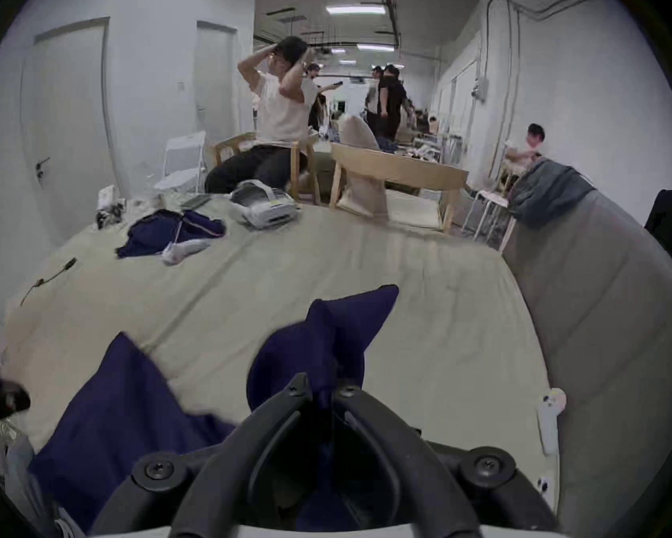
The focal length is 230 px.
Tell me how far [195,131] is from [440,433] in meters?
3.367

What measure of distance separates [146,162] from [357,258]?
251.5 centimetres

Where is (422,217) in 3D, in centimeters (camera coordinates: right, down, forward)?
(37.9, -22.7, 93.9)

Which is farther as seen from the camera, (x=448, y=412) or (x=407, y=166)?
(x=407, y=166)

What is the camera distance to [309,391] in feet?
0.285

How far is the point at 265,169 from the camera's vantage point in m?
1.082

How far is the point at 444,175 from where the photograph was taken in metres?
0.696

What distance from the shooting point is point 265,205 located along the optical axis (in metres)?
0.679

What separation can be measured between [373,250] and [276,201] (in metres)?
0.350

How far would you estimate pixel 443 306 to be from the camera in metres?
0.486

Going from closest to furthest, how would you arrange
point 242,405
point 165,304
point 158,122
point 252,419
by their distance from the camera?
point 252,419 → point 242,405 → point 165,304 → point 158,122

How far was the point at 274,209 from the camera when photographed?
0.693 meters

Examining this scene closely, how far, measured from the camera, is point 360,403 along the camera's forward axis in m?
0.076

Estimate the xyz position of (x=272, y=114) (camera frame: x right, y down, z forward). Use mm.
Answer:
(-361, -926, 1116)

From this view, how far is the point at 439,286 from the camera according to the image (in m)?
0.544

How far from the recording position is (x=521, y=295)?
0.532 meters

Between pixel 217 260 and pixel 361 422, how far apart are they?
584mm

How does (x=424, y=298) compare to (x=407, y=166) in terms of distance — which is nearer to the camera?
(x=424, y=298)

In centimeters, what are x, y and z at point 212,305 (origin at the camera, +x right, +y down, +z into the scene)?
(-26.0, 7.5, 42.9)

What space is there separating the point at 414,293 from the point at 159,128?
2.832 m

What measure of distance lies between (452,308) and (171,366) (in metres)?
0.595

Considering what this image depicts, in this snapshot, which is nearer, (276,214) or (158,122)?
(276,214)

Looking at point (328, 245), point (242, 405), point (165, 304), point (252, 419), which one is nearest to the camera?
point (252, 419)
